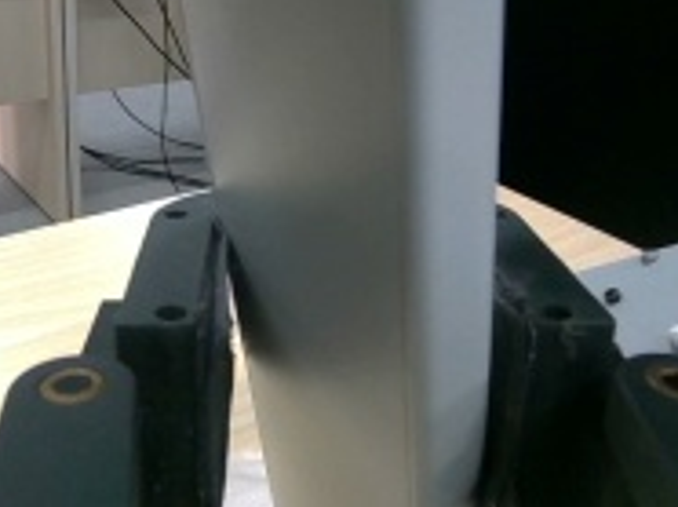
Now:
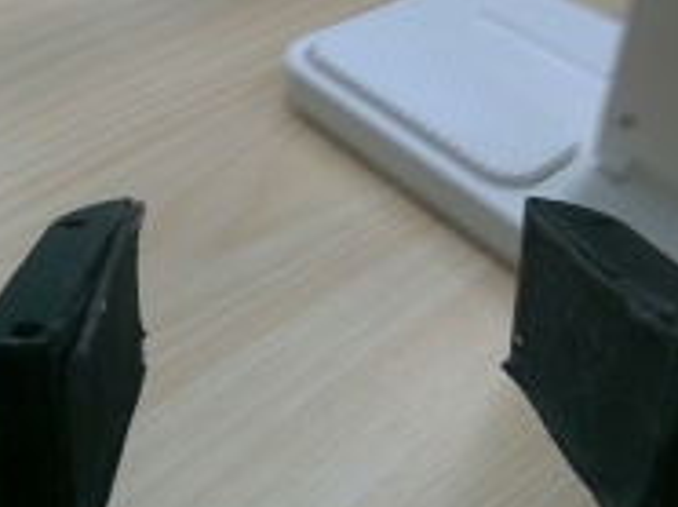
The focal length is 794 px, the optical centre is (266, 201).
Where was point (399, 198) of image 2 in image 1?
out of view
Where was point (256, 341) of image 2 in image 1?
out of view
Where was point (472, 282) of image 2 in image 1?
out of view
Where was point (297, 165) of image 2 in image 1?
out of view
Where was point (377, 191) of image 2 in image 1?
out of view
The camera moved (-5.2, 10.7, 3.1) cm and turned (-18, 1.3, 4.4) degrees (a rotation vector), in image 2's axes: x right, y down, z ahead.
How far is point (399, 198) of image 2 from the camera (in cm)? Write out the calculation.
In image 1: out of view, so can't triangulate
Depth by eye ≈ 24.2 cm
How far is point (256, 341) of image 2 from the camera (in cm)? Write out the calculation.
In image 1: out of view, so can't triangulate
Depth by eye ≈ 20.2 cm
